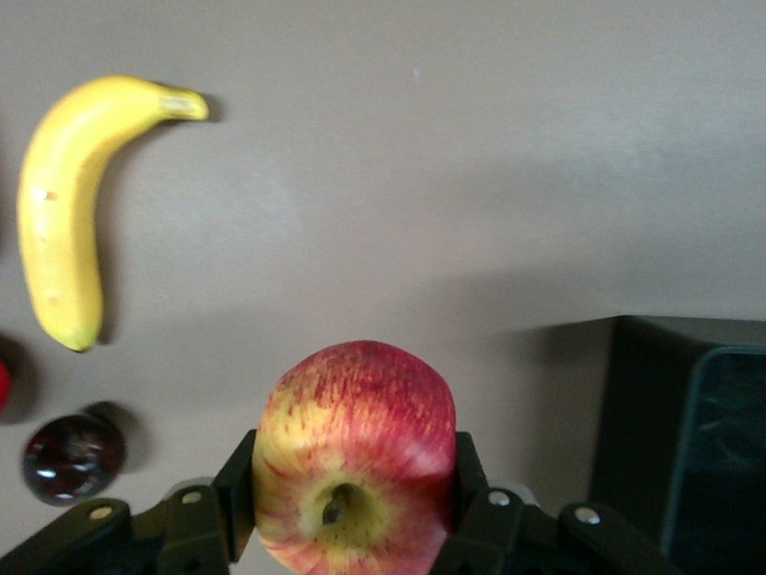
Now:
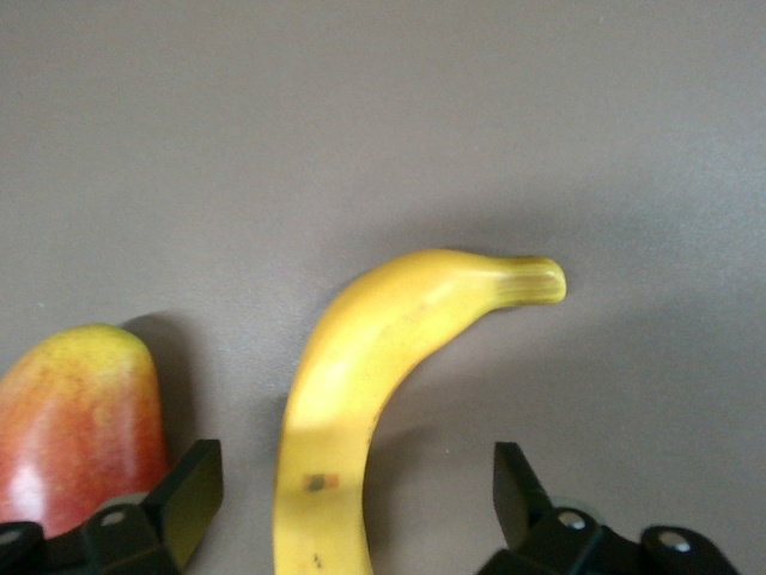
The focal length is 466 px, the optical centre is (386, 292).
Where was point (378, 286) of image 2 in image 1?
[88, 90]
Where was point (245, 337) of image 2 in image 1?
[24, 118]
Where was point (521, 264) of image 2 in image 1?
[176, 92]
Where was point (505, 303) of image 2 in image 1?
[166, 114]
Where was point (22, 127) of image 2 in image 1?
out of view
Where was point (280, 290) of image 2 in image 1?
[48, 91]
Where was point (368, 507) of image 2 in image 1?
[100, 235]
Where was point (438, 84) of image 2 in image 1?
out of view
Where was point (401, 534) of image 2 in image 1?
[119, 253]
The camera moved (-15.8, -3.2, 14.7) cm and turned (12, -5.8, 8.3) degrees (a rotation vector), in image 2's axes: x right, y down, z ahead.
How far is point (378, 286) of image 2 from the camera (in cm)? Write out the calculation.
In image 1: (88, 90)
Lens distortion: small
Without the rotation = (88, 90) rotated by (-12, 5.8, -8.3) degrees = (148, 241)
Parallax in x = 148 - 378 = -230 px
Pixels from centre = 148 - 386 = -238 px
Depth = (focal length · move right - pixels from centre · move ahead) / parallax = (466 · (-15.8) - (-238) · 14.7) / (-230) = (-7362.8 - (-3498.6)) / (-230) = -3864.2 / (-230) = 16.8 cm
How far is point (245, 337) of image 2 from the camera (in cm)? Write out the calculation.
In image 1: (24, 118)
Lens distortion: small
Without the rotation = (24, 118) rotated by (-12, 5.8, -8.3) degrees = (95, 274)
Parallax in x = 95 - 245 = -150 px
Pixels from centre = 95 - 386 = -291 px
Depth = (focal length · move right - pixels from centre · move ahead) / parallax = (466 · (-15.8) - (-291) · 14.7) / (-150) = (-7362.8 - (-4277.7)) / (-150) = -3085.1 / (-150) = 20.6 cm
